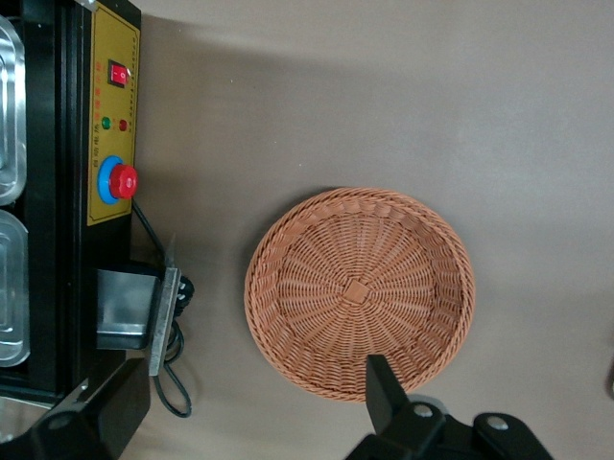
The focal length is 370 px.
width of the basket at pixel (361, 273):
0.290 m.
